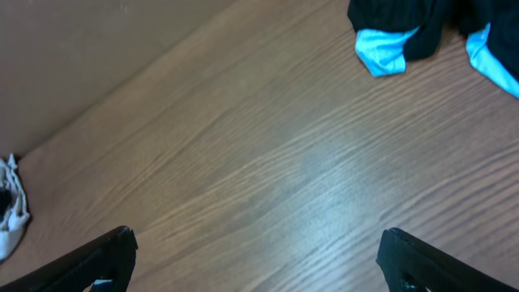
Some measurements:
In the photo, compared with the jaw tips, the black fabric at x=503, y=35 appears higher.
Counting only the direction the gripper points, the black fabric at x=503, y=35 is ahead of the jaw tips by 29.5 cm.
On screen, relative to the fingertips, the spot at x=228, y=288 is lower.
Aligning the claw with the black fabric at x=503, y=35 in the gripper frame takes 31.5 cm right and 6.0 cm up.
